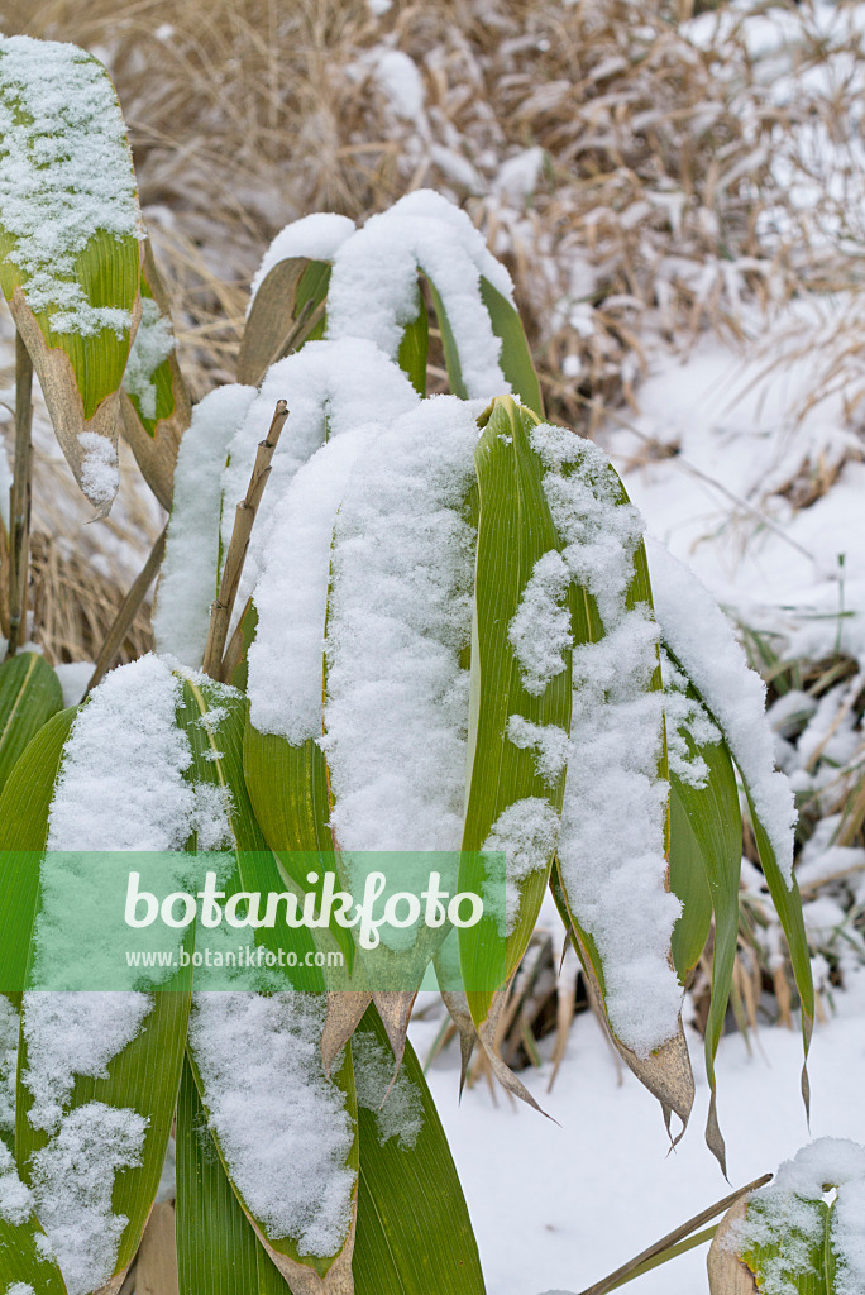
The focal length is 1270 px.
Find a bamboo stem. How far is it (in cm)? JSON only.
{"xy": [239, 545], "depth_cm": 52.5}
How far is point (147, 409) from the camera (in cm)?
64.9
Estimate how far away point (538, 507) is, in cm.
44.8
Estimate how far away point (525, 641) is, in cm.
42.8
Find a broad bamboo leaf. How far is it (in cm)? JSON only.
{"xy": [506, 692], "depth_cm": 42.0}
